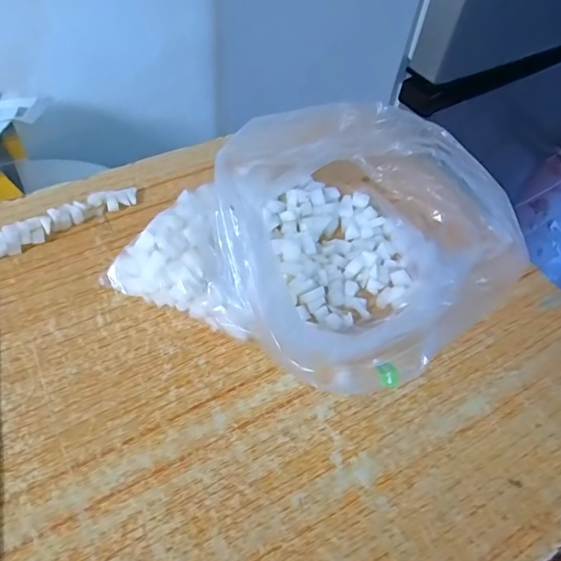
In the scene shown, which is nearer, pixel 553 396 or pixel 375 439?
pixel 375 439

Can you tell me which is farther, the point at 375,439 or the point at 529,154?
the point at 529,154

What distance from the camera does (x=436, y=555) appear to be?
0.841 feet

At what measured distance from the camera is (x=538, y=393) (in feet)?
1.05

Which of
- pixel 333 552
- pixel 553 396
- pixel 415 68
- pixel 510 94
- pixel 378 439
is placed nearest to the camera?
pixel 333 552

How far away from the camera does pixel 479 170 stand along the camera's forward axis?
31.6 cm

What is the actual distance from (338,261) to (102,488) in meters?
0.22

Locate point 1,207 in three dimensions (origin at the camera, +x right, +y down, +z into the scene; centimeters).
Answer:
(-22.4, -5.9, 38.0)

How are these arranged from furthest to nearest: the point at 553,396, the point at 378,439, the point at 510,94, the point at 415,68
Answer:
1. the point at 510,94
2. the point at 415,68
3. the point at 553,396
4. the point at 378,439

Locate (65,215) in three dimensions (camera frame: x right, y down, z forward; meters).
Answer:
(-0.163, -0.049, 0.359)

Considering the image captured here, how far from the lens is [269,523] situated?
257 mm

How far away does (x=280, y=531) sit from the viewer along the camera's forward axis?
25.5cm

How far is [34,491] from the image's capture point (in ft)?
0.84

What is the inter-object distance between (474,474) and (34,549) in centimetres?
24.8

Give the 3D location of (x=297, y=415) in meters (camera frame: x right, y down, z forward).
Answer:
(0.011, 0.084, 0.295)

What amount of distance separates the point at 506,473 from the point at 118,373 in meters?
0.25

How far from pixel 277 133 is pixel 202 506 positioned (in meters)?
0.22

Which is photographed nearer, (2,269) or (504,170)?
(2,269)

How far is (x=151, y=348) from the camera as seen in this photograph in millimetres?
314

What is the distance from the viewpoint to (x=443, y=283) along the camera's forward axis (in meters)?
0.33

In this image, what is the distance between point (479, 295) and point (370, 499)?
0.490 ft

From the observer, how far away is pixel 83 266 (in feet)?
1.15

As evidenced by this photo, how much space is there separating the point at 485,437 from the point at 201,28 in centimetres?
99.8
